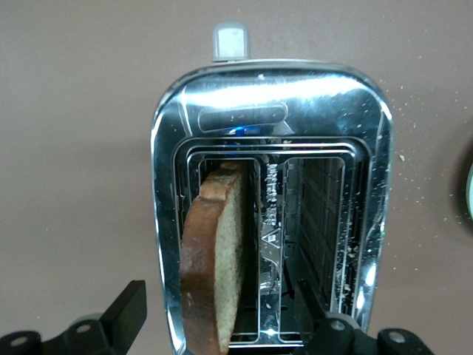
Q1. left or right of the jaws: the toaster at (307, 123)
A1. Right.

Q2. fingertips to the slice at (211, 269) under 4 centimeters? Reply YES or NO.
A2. YES.

